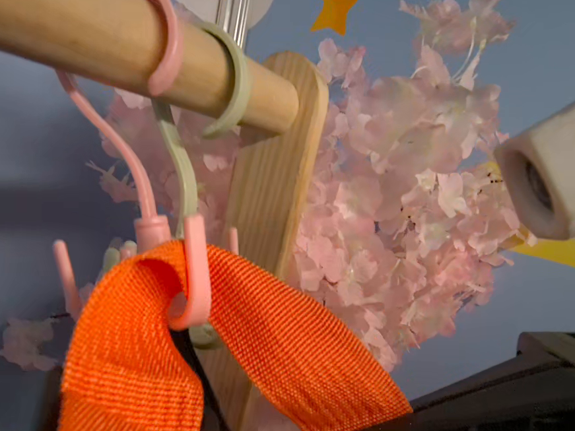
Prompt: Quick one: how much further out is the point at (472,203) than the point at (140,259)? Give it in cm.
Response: 25.6

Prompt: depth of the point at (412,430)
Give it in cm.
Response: 14.0

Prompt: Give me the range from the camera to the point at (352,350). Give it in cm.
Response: 15.5

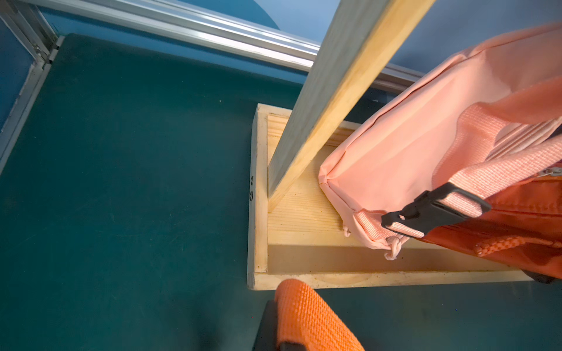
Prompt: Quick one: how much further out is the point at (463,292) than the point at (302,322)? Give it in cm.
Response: 25.4

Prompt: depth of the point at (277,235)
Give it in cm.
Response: 26.5

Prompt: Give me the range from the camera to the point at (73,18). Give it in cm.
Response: 27.9

